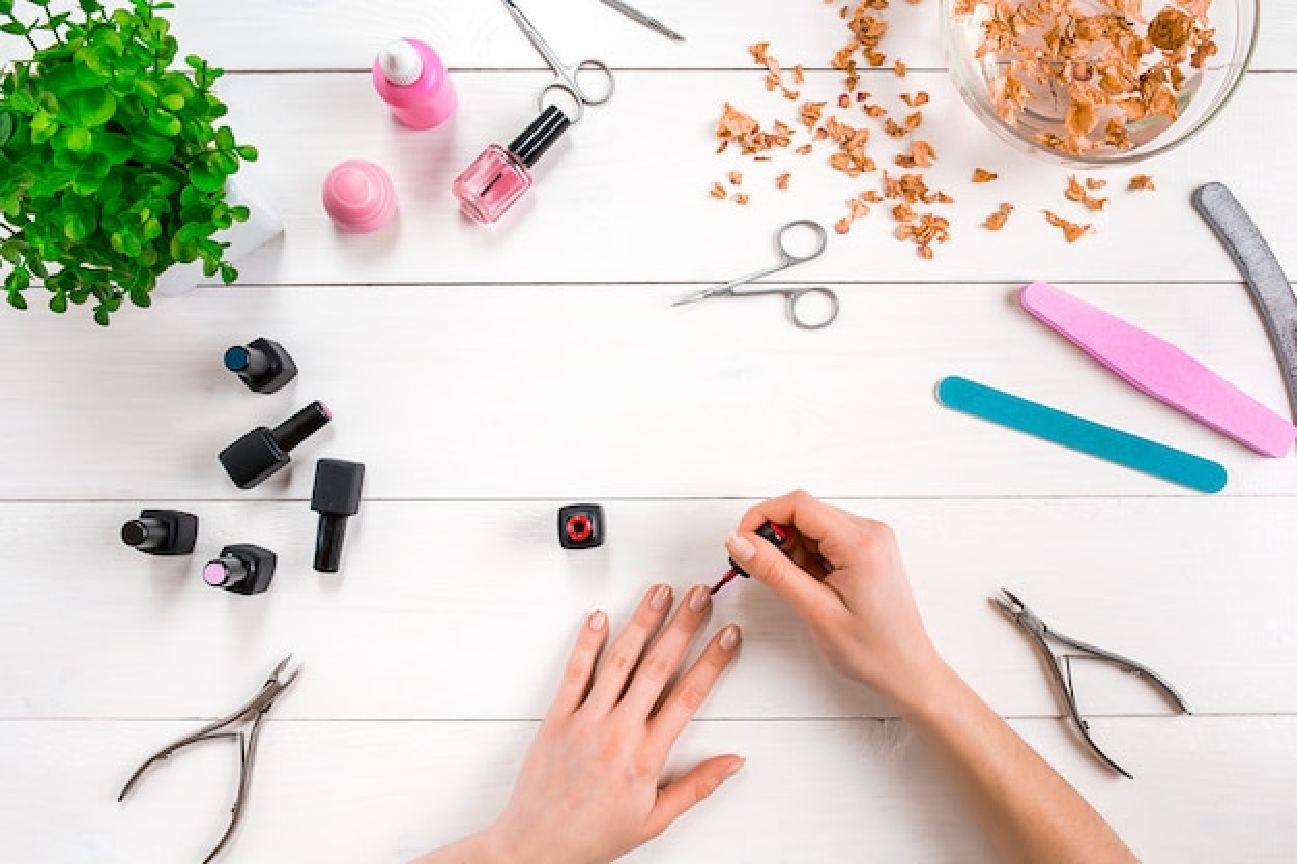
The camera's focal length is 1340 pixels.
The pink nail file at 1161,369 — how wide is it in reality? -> 0.031 m
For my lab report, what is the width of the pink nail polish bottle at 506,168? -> 0.032 m
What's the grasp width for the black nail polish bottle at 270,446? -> 0.026 m
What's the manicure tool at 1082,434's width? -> 0.017 m
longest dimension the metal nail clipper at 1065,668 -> 0.130 m
